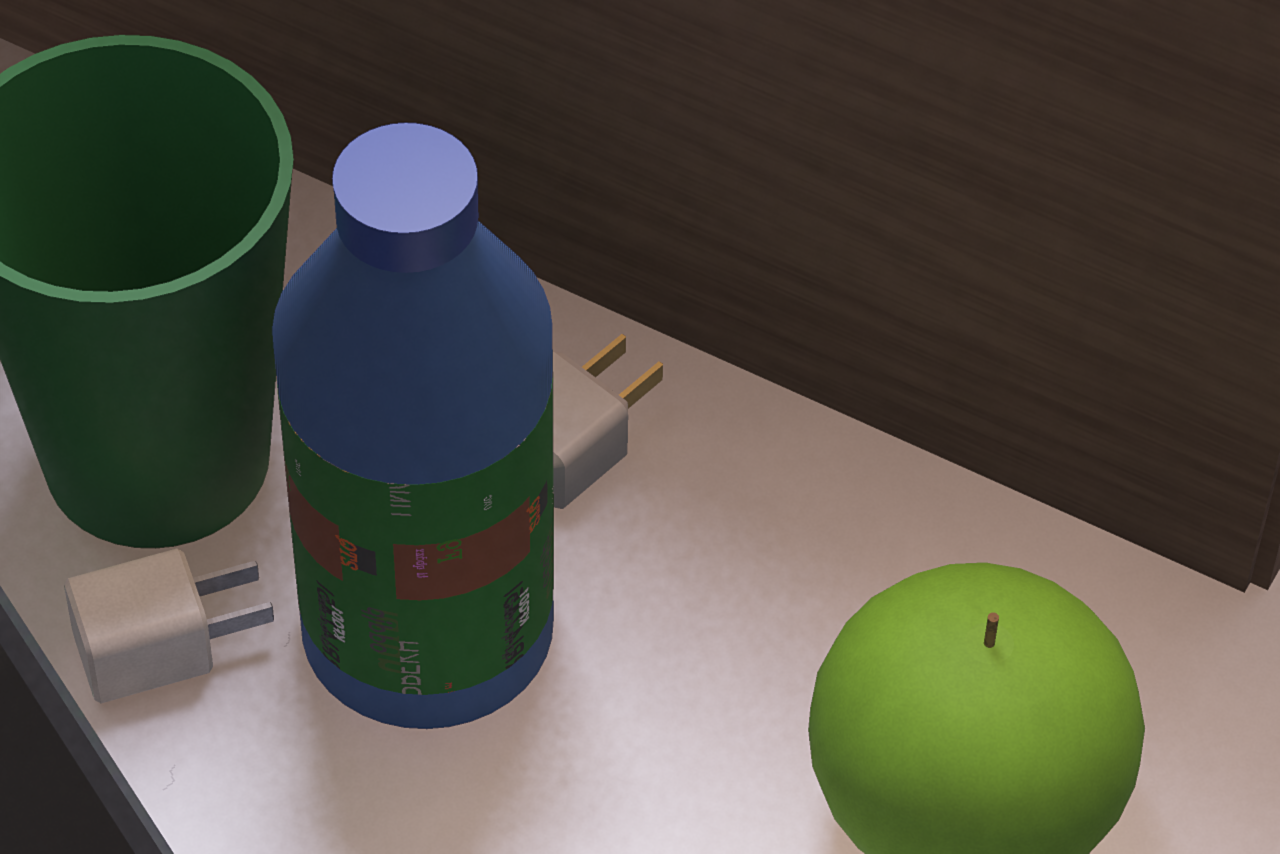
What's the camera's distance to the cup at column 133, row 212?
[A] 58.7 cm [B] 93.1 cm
B
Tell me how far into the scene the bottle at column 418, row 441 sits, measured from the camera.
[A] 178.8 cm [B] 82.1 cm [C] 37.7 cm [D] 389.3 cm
B
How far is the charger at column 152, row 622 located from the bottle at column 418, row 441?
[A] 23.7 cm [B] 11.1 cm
B
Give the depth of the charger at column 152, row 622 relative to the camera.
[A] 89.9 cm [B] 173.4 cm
A
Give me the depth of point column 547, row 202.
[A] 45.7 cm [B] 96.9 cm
B
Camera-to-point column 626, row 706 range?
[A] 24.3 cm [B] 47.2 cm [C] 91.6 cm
C
